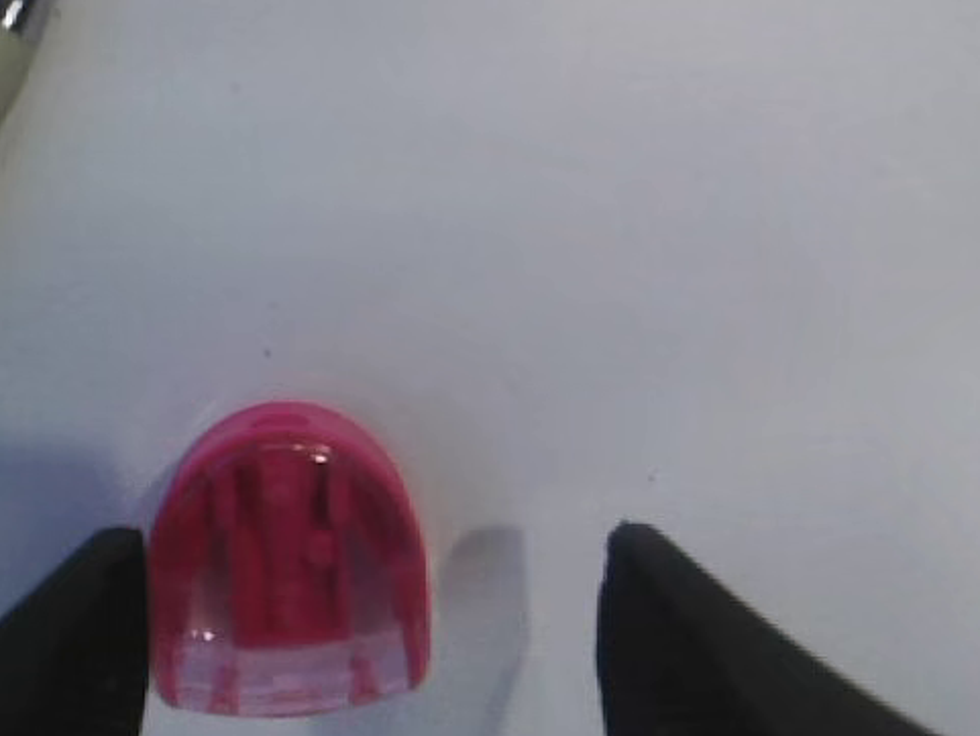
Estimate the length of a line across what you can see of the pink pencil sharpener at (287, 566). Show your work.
Actual size ≈ 4.1 cm
Edge pixels: (281, 402), (294, 714)
Apparent size = √((294 - 281)² + (714 - 402)²) = 312 px
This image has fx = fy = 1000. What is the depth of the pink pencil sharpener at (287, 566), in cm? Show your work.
Distance = focal length × actual size / apparent size = 1000 × 4.1 / 312 = 13.1 cm
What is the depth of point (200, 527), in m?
0.13
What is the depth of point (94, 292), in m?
0.14
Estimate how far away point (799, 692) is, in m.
0.08
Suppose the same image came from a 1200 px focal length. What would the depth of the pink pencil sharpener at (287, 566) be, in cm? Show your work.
Distance = focal length × actual size / apparent size = 1200 × 4.1 / 312 = 15.8 cm
